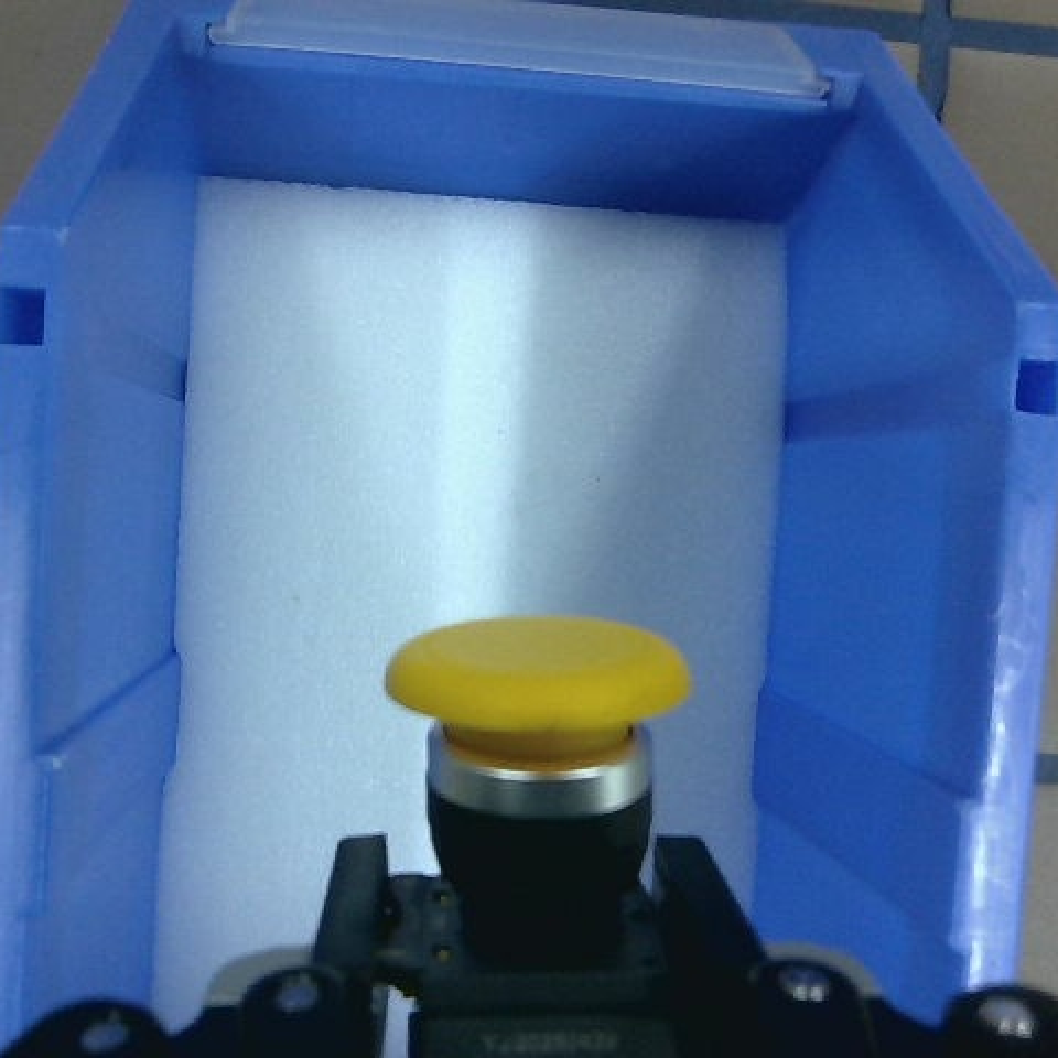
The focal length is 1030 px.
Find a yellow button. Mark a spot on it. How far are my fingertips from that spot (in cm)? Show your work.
Where the fingertips would meet: pixel (520, 898), depth ≈ 16.0 cm
Yellow button: pixel (541, 693), depth ≈ 13.9 cm
Ahead = object depth - fingertip depth = 13.9 - 16.0 = -2.1 cm
Right of the fingertips ≈ 0.1 cm
Down from the fingertips ≈ -3.5 cm
Total distance = sqrt(ahead^2 + right^2 + down^2) = sqrt((-2.1)^2 + 0.1^2 + (-3.5)^2) = 4.1 cm
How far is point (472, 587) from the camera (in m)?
0.304
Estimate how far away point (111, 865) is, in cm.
24.3
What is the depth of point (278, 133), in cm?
27.9
